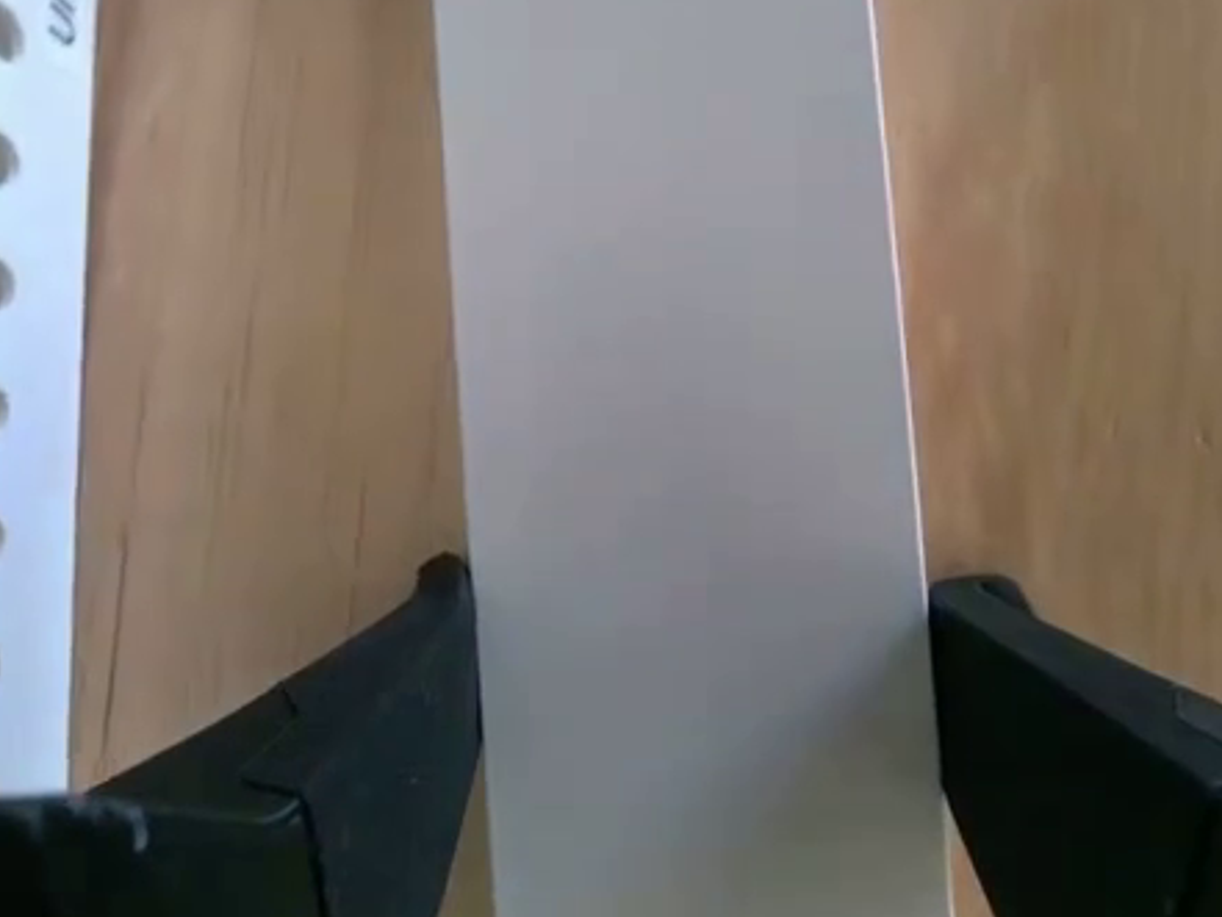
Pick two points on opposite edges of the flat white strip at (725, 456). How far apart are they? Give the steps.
Actual span ~ 4.7 cm
Opposite edges: (467, 476), (912, 443)
Span in the image = sqrt((912 - 467)**2 + (476 - 443)**2) = 446 px
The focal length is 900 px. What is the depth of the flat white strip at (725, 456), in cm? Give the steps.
Distance = focal length * actual span / span in the image = 900 * 4.7 / 446 = 9.5 cm
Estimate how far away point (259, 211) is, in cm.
10.0
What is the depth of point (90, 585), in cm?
10.0
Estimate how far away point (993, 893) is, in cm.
8.4
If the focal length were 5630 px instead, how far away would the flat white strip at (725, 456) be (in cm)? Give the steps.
Distance = focal length * actual span / span in the image = 5630 * 4.7 / 446 = 59.3 cm
